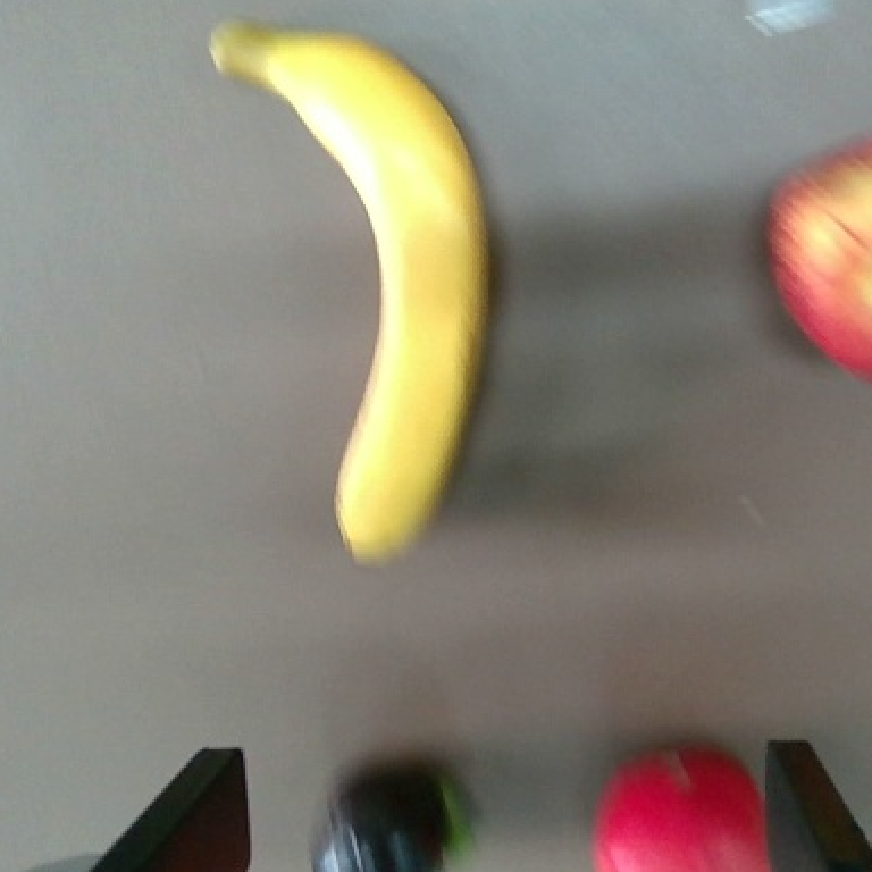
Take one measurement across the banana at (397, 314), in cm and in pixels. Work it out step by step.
Real size ≈ 15.9 cm
Edges: (322, 35), (444, 486)
Size in pixels = √((444 − 322)² + (486 − 35)²) = 467 px
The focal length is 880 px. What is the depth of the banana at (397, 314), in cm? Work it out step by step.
Depth = focal length × real size / size in pixels = 880 × 15.9 / 467 = 30.0 cm
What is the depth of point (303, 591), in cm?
37.2
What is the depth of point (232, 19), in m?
0.294
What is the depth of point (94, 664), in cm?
39.2
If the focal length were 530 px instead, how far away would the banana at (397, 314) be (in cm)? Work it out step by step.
Depth = focal length × real size / size in pixels = 530 × 15.9 / 467 = 18.0 cm
